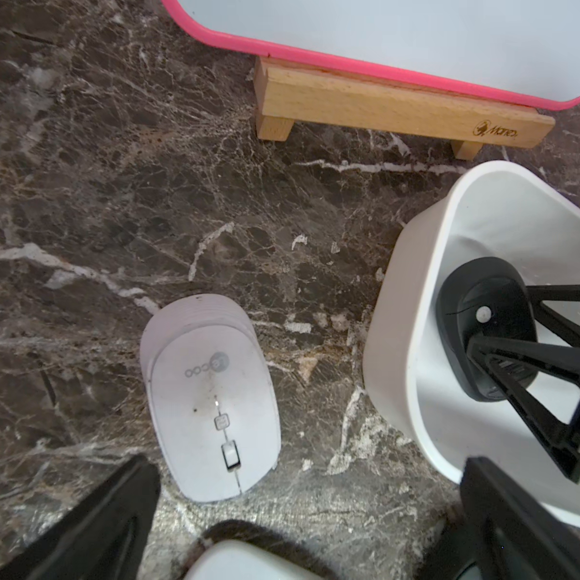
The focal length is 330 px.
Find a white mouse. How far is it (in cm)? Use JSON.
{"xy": [211, 402], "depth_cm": 15.1}
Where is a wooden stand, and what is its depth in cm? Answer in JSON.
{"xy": [397, 108], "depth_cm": 17.1}
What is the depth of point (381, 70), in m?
0.170
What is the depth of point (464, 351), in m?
0.203
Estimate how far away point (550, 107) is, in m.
0.219
